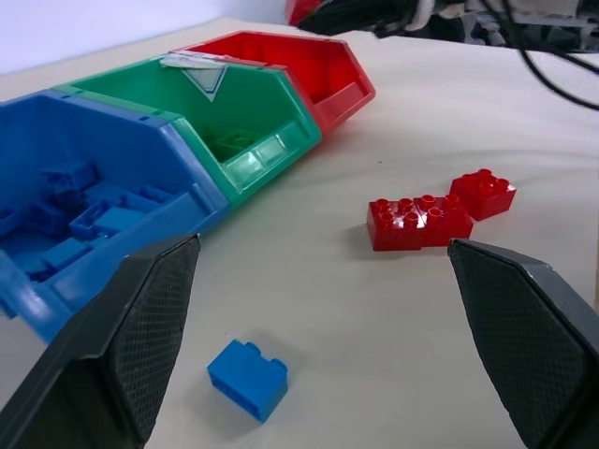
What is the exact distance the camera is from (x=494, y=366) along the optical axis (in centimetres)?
7.9

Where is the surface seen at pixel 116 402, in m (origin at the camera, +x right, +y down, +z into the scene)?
(-0.030, 0.029, 0.060)

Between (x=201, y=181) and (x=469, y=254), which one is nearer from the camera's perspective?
(x=469, y=254)

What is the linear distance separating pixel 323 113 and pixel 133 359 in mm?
293

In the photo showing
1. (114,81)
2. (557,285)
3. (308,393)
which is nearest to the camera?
(557,285)

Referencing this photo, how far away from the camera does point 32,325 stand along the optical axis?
0.158 metres

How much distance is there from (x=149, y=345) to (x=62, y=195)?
25.8 centimetres

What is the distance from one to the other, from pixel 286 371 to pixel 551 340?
0.127 metres

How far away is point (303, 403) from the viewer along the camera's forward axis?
168 mm

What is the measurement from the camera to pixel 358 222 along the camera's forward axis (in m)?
0.272

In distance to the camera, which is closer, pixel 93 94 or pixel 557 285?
pixel 557 285

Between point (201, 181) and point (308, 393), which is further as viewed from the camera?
point (201, 181)

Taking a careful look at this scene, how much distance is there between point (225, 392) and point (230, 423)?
0.52 inches

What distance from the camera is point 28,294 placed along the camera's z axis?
6.28 inches

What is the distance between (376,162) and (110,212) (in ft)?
0.735

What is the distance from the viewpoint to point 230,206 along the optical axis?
23.8 centimetres

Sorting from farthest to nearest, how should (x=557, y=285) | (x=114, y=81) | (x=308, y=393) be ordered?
(x=114, y=81) → (x=308, y=393) → (x=557, y=285)

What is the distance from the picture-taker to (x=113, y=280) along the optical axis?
70 mm

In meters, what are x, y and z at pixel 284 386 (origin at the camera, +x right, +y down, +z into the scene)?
(-0.007, 0.074, 0.169)

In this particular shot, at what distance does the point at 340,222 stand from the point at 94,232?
16.3cm

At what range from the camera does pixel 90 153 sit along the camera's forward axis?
280 millimetres

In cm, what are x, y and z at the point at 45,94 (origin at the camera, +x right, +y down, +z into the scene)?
(-18.4, -9.6, 26.5)

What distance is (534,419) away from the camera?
0.216 ft
